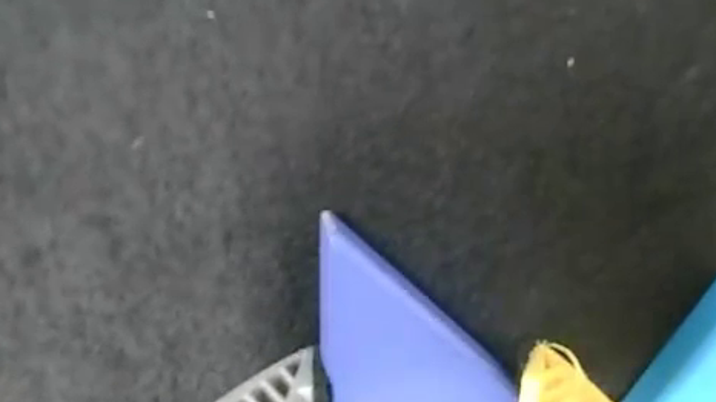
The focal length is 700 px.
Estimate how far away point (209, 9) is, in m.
0.086
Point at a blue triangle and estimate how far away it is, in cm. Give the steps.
Pixel: (418, 393)
Edges: (331, 387), (512, 385)
Apparent span = √((512 − 331)² + (387 − 385)²) = 181 px
True span ≈ 2.9 cm
Distance from the camera = focal length × true span / apparent span = 700 × 2.9 / 181 = 11.2 cm
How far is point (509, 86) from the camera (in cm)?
9.1
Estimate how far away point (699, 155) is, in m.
0.096
